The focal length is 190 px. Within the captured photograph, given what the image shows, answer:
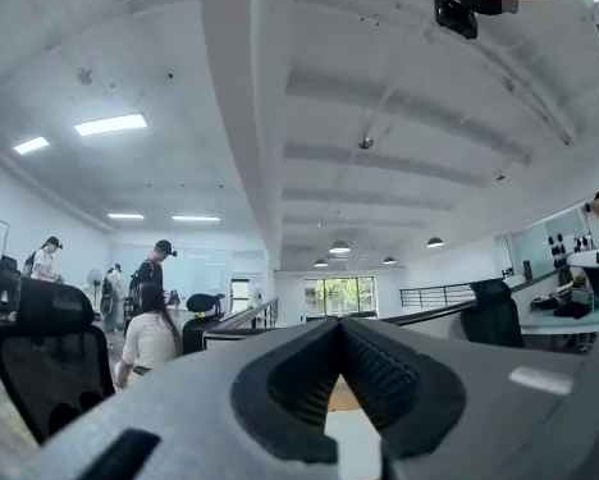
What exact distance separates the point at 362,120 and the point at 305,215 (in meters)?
3.301

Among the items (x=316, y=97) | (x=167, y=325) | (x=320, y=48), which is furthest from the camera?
(x=316, y=97)

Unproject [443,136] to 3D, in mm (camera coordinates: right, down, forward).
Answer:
(2570, -1894, 2622)

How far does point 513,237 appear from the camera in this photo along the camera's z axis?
3.571m

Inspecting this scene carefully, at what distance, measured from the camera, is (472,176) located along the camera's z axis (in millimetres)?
3637

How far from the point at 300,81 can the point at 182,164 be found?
2.998 meters

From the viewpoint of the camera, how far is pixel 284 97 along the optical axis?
219.2cm

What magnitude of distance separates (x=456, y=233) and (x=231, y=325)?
6.327 metres

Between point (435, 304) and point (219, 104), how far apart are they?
7.116 metres

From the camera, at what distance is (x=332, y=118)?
2.611 metres

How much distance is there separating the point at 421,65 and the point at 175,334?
3.663 metres

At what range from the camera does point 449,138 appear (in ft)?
8.690

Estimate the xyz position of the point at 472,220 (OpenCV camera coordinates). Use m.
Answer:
(4.958, -0.484, 4.218)

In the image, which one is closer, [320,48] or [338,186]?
[320,48]

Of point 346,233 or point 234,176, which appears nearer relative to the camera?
point 234,176

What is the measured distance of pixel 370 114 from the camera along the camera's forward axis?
7.903 ft

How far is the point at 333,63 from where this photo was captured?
5.726 feet

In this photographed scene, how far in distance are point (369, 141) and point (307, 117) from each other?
3.881 ft

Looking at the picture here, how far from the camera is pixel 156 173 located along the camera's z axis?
153.59 inches

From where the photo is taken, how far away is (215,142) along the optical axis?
317.9 centimetres

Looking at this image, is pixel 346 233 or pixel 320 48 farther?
pixel 346 233

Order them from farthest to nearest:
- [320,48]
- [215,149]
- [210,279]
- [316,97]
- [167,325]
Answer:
[210,279] > [215,149] > [316,97] > [320,48] > [167,325]

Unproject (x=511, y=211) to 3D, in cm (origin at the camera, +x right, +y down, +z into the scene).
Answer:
(531.8, -62.6, 312.6)
